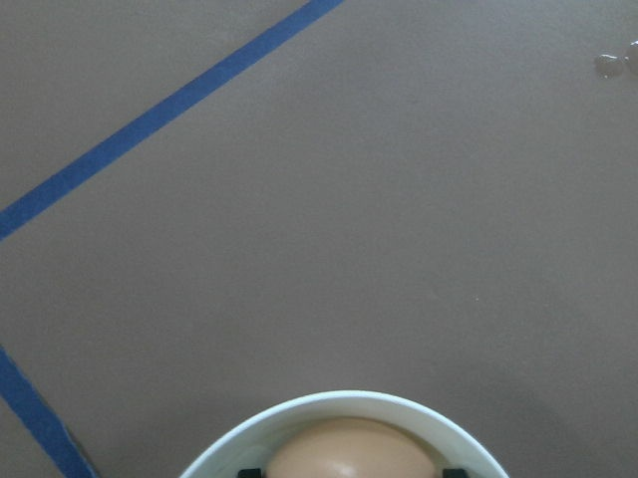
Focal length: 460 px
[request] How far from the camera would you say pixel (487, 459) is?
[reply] Pixel (487, 459) sits about 146 mm away.
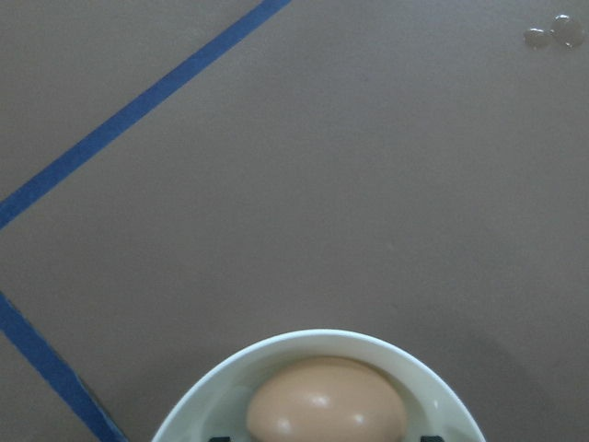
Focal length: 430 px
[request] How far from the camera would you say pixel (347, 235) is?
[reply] Pixel (347, 235) sits about 203 mm away.
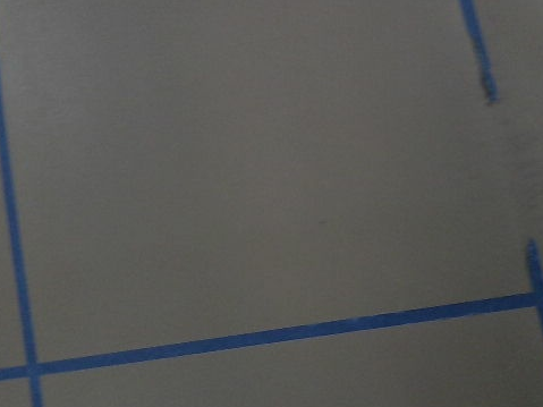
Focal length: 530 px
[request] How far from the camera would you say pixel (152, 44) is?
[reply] Pixel (152, 44) sits about 425 mm away.
